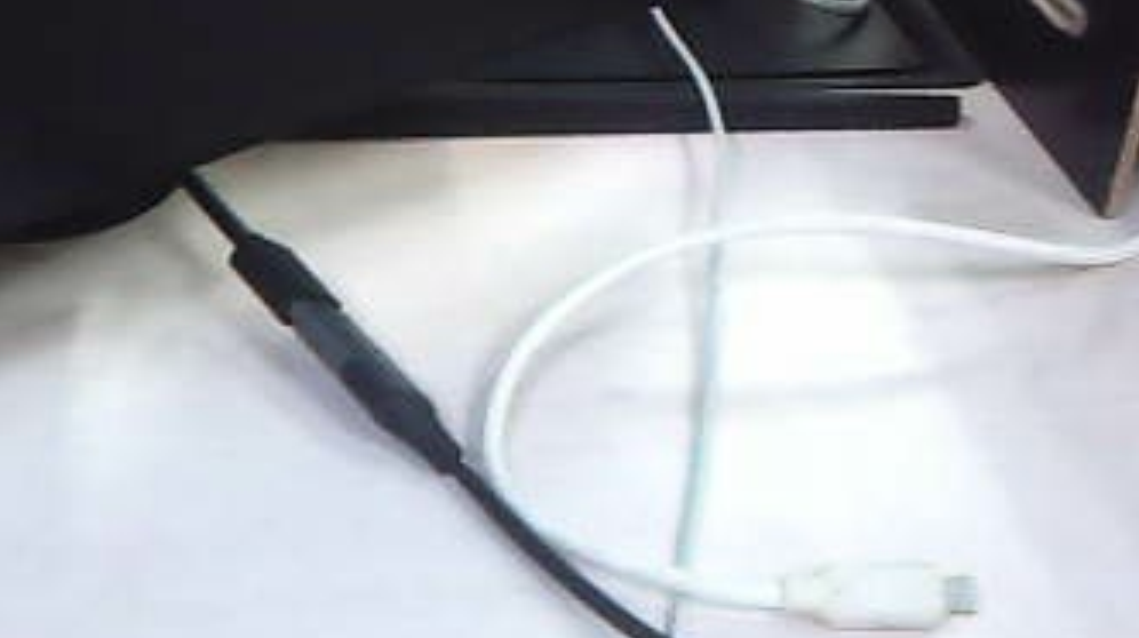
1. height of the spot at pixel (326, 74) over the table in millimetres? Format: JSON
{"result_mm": 59}
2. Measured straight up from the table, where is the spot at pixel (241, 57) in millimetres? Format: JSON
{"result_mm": 71}
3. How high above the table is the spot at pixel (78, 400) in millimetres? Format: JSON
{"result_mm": 0}
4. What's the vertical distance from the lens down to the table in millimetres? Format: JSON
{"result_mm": 234}
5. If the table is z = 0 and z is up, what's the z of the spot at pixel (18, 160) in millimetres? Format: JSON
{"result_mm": 62}
